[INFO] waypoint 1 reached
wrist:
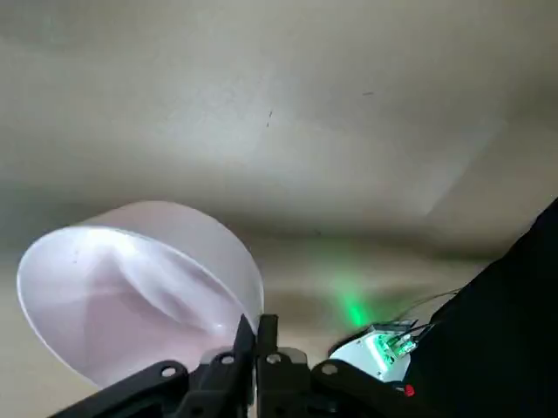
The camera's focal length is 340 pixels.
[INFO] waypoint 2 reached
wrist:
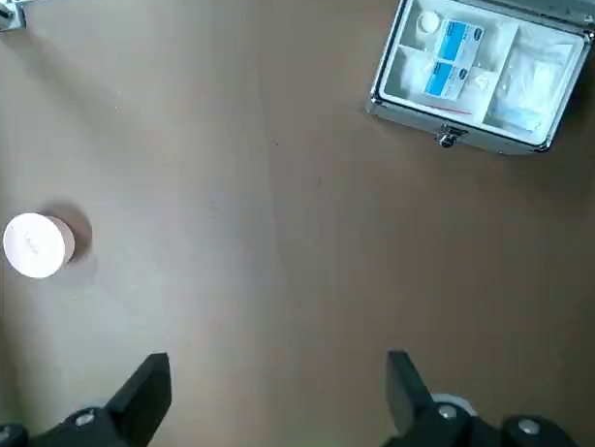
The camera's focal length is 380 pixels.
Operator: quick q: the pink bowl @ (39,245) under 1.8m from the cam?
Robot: yep
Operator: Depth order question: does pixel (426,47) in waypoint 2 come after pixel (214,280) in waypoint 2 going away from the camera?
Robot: nope
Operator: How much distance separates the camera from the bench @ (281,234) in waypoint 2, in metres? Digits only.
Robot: 0.674
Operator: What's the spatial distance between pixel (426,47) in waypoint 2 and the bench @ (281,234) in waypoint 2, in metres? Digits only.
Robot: 0.370
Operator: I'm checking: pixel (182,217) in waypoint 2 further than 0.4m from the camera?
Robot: yep
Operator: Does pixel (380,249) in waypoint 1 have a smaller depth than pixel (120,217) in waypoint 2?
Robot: yep
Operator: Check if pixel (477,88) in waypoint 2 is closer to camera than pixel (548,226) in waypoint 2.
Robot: yep
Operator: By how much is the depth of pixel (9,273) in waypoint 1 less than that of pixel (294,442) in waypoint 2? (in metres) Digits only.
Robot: 0.357
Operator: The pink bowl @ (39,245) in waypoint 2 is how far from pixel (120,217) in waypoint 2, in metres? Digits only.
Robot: 0.181
